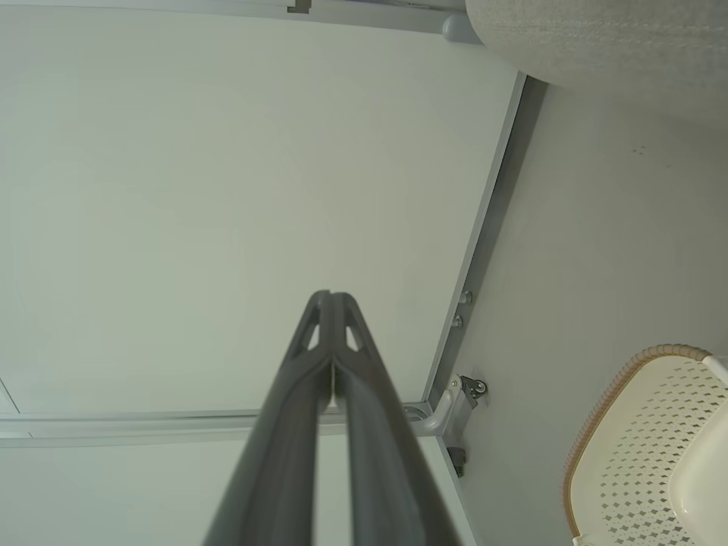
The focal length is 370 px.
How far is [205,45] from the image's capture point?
595 millimetres

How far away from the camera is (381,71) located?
0.670 meters

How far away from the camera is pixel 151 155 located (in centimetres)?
66.4

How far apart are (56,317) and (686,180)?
3.952ft

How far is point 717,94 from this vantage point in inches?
7.41

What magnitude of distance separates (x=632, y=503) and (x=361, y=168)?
66.1 cm

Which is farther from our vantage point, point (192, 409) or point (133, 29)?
point (192, 409)

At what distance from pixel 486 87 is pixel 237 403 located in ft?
3.280

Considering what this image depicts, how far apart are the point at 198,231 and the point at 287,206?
19.9cm

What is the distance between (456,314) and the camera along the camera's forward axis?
111.5 centimetres

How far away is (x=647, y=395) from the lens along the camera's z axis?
0.418 m

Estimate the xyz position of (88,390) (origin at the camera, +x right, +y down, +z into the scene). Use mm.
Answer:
(-756, 327, 929)

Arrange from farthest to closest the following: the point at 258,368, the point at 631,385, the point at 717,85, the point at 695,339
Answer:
the point at 258,368, the point at 695,339, the point at 631,385, the point at 717,85

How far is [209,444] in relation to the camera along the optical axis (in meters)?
0.946

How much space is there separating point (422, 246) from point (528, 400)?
396mm

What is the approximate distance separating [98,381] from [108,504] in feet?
1.017

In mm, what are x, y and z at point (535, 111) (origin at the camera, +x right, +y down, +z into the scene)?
(345, -329, 790)

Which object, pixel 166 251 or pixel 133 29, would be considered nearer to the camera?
pixel 133 29

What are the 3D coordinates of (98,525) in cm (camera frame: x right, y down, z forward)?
(-58.3, 56.2, 73.7)

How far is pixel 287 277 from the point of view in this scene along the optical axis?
858 mm

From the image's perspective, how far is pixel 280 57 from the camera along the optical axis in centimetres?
62.7

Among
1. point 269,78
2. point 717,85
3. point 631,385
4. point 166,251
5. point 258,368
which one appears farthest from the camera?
point 258,368

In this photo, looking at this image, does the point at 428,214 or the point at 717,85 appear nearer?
the point at 717,85
